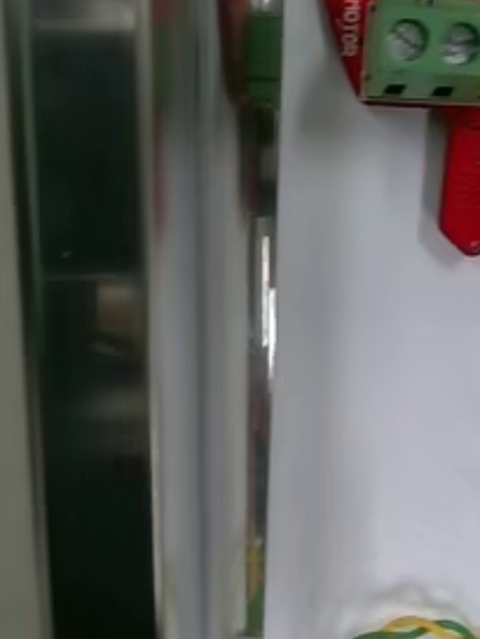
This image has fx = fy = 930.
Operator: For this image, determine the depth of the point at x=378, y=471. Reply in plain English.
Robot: The z-distance from the camera to the point at x=378, y=471 is 116 millimeters.
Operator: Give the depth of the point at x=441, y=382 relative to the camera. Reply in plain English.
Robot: The photo places the point at x=441, y=382 at a depth of 115 millimeters.
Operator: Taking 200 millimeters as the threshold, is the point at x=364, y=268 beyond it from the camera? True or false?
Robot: False.
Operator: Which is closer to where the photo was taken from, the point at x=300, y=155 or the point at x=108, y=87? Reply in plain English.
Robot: Comparing the point at x=300, y=155 and the point at x=108, y=87, the smaller distance from the camera belongs to the point at x=108, y=87.
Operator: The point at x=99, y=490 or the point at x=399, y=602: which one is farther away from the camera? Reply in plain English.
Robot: When the point at x=99, y=490 and the point at x=399, y=602 are compared by camera distance, the farther is the point at x=399, y=602.
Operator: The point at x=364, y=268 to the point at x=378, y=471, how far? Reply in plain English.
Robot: The 3D distance between the point at x=364, y=268 and the point at x=378, y=471 comes to 26 millimeters.
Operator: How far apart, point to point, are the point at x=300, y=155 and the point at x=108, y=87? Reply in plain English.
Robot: The 3D distance between the point at x=300, y=155 and the point at x=108, y=87 comes to 38 millimeters.
